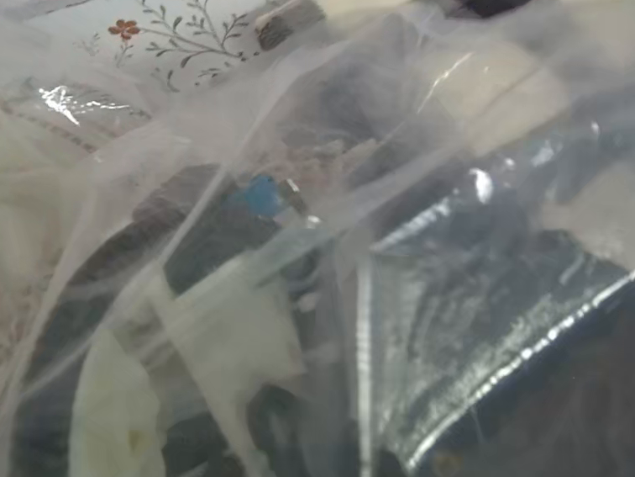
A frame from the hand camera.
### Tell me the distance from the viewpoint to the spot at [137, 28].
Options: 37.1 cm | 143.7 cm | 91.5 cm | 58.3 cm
37.1 cm

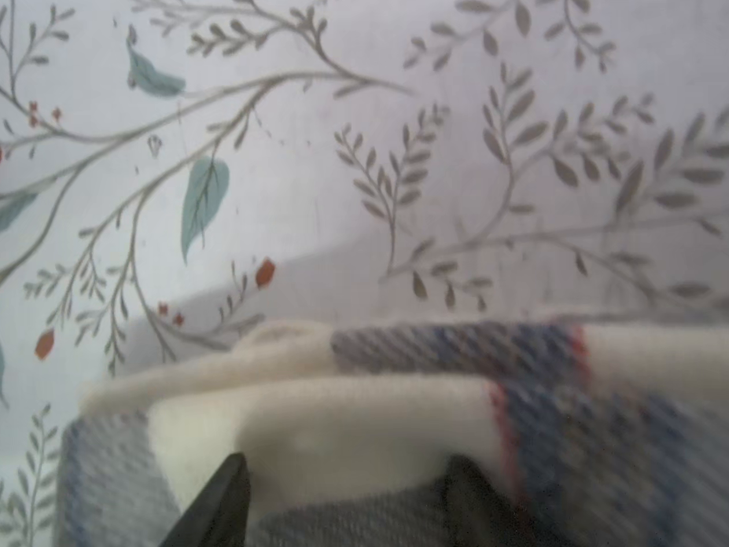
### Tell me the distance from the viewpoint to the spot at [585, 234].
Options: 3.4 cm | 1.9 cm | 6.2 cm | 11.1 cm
11.1 cm

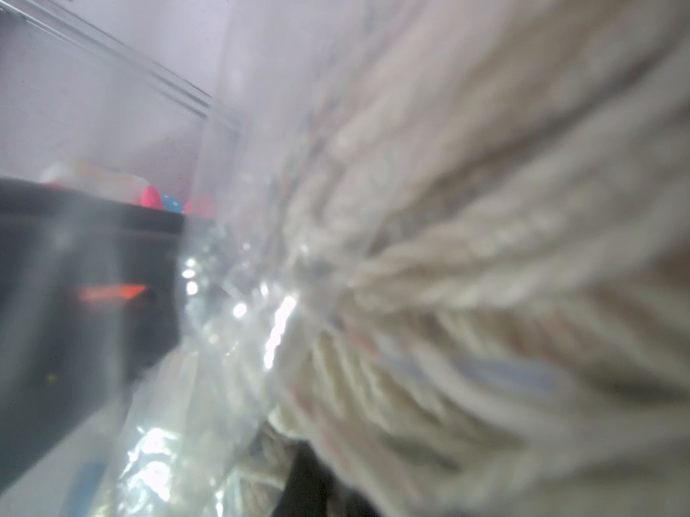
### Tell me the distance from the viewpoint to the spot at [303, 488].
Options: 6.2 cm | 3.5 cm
6.2 cm

